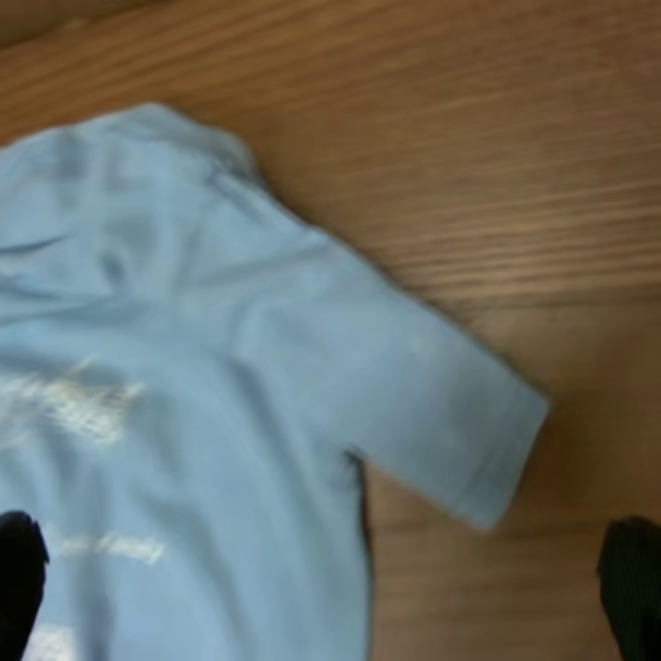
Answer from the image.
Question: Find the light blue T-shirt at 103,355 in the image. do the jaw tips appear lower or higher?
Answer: lower

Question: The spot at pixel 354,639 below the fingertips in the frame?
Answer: yes

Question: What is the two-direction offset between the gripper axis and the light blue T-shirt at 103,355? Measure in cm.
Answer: left: 10.9; down: 6.4

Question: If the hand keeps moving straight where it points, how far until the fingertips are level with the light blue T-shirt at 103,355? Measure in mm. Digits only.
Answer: 191

